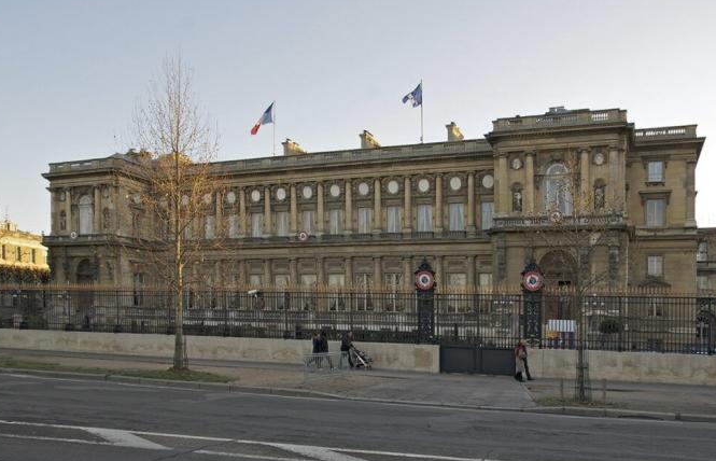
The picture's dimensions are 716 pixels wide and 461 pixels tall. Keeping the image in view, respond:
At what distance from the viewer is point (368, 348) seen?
1020 inches

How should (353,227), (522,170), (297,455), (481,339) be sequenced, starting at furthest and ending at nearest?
(353,227)
(522,170)
(481,339)
(297,455)

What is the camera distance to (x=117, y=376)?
21.7 meters

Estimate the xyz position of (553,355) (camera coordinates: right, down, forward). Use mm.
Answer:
(7223, 4624, 24037)

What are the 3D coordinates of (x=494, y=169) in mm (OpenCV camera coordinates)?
(11808, -5252, 56339)

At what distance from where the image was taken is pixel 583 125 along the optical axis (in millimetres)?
51648

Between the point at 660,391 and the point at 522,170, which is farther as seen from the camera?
the point at 522,170

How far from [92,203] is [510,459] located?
66516 mm

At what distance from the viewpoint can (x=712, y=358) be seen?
73.5 ft

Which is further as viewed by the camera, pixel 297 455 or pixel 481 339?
pixel 481 339

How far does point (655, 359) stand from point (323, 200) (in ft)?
154

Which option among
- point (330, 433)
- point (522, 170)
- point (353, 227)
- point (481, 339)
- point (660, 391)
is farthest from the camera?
point (353, 227)

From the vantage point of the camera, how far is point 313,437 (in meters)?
12.4

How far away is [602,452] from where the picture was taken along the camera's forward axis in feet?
38.1

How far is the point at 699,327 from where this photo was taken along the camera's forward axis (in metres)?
23.1

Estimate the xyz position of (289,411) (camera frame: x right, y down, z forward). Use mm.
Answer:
(-1661, 4375, 15760)

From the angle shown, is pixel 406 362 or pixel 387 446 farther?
pixel 406 362

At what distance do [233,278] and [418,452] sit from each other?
5709 centimetres

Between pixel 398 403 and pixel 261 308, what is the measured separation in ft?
38.7

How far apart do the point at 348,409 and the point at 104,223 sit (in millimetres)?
56017

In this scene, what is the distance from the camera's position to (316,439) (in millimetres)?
12200

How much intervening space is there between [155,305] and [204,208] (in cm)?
606

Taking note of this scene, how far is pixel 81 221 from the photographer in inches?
2745
